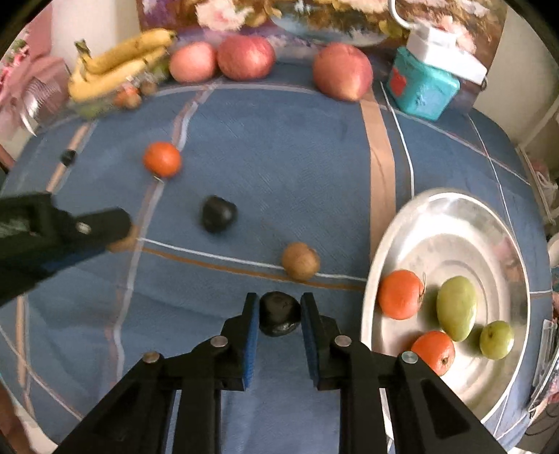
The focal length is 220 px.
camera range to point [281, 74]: 266 millimetres
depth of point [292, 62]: 281 millimetres
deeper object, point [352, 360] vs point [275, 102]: point [275, 102]
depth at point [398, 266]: 161 millimetres
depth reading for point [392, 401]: 55 millimetres
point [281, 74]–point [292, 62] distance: 47 millimetres
